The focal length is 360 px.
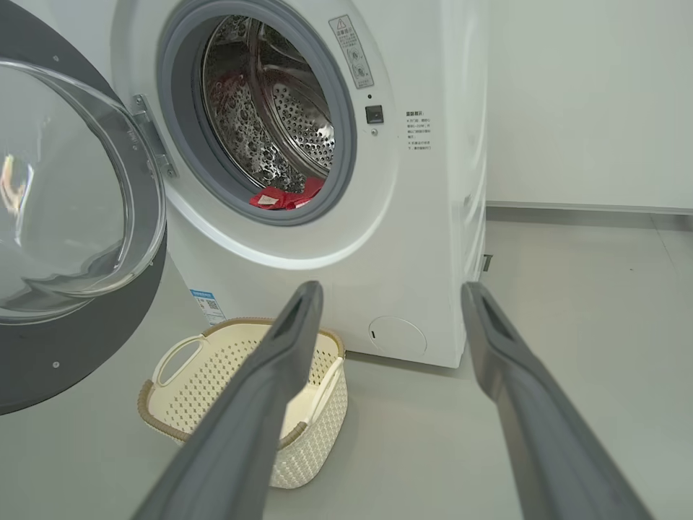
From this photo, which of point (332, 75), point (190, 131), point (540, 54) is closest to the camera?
point (332, 75)

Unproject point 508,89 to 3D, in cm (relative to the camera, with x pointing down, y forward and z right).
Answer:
(-40.2, 82.9, 38.2)

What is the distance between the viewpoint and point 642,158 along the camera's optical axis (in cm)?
76.7

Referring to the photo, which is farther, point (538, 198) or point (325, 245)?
point (538, 198)

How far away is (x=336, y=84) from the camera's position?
0.444 m

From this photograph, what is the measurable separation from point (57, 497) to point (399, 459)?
1.757 ft

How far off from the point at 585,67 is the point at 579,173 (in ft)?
0.775

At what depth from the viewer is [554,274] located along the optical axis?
794 mm

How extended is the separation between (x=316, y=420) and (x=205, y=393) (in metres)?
0.261

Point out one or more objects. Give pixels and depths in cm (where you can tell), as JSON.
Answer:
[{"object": "cream basket", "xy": [166, 418]}, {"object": "washing machine", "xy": [421, 217], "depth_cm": 46.2}]

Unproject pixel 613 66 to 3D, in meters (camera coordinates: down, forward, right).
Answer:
(-0.411, 0.715, 0.563)

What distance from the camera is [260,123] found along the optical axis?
0.668 m

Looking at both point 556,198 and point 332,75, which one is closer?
point 332,75

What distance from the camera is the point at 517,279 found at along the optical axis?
2.623 feet

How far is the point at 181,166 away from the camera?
619 millimetres

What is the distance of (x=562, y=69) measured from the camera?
0.761m

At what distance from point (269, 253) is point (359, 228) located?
0.191 metres

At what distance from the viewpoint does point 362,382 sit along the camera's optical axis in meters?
0.630
